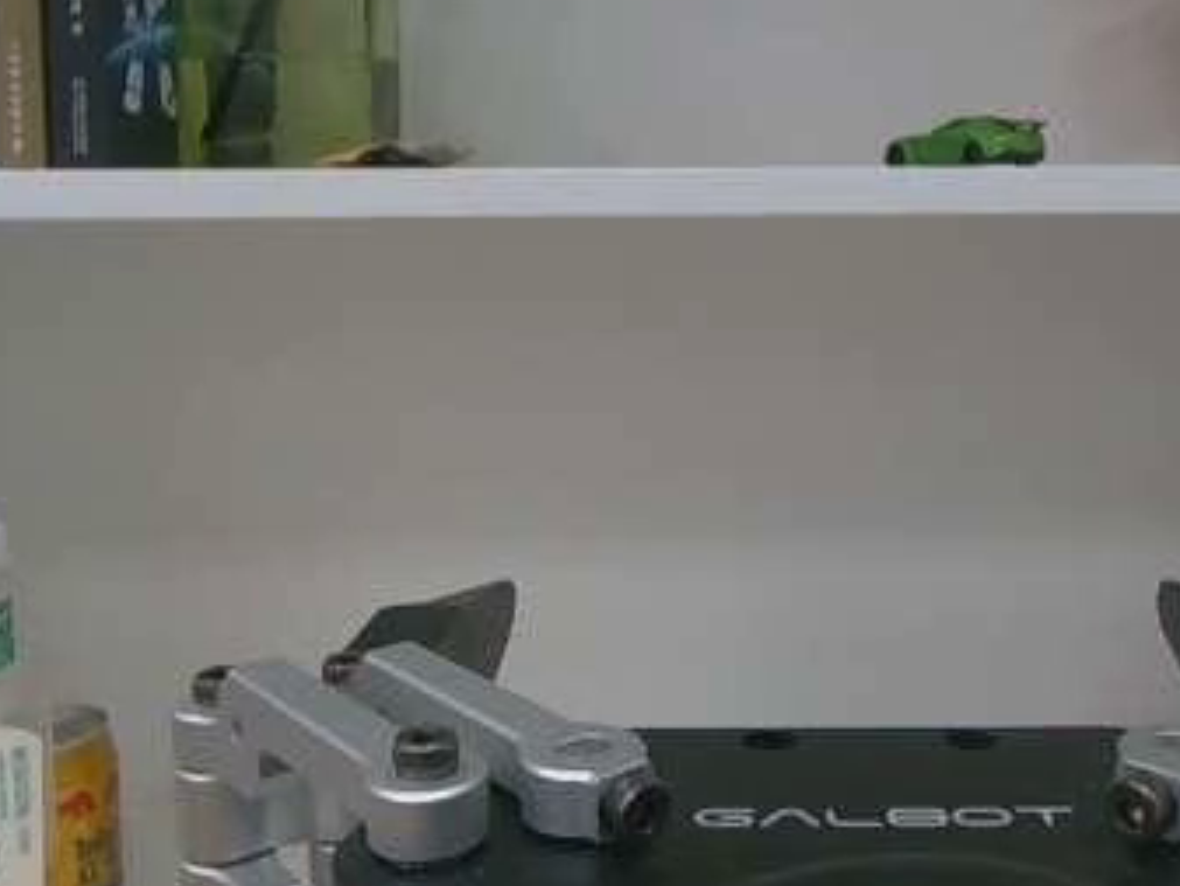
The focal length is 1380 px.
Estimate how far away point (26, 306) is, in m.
0.744
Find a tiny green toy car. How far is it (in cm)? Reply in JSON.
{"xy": [968, 141], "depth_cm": 62.2}
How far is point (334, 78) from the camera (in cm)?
61.6
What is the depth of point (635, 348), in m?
0.769
